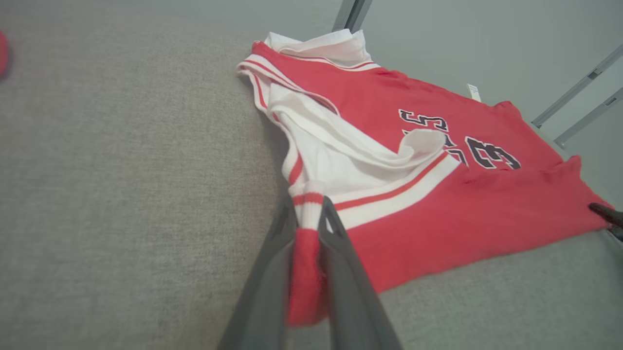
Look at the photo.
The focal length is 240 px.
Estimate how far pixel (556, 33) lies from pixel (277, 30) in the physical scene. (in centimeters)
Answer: 83.3 centimeters
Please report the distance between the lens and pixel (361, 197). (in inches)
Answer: 5.5 inches
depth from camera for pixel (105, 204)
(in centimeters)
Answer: 10.0 centimeters
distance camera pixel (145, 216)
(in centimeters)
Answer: 10.3 centimeters
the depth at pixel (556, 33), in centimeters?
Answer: 67.4 centimeters
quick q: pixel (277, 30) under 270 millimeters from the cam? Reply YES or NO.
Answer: NO
